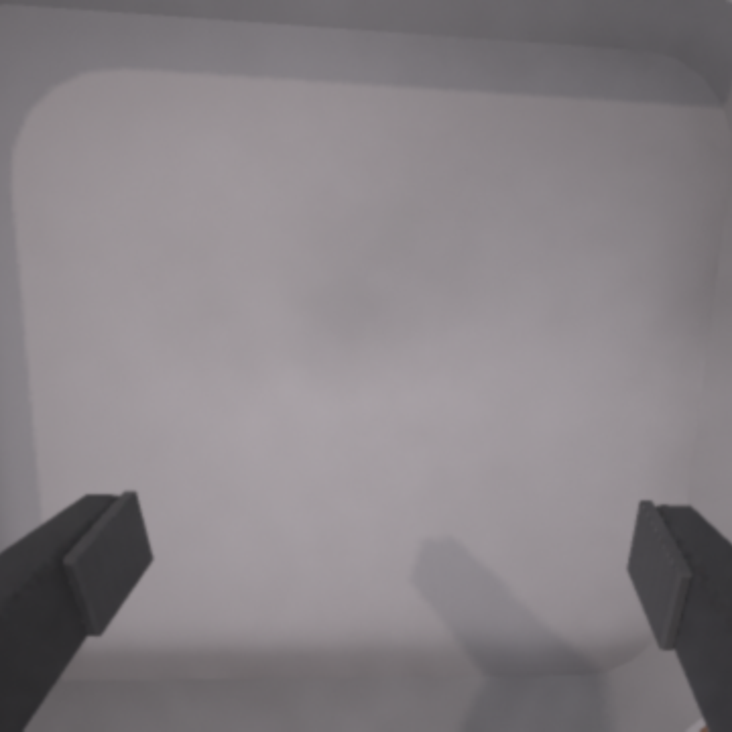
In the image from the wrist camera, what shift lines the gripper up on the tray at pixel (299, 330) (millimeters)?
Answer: 31 mm to the left; 16 mm up
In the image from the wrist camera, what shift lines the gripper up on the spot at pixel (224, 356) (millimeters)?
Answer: 52 mm to the left; 9 mm up
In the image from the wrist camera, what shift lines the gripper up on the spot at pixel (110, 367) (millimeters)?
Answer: 83 mm to the left; 7 mm up
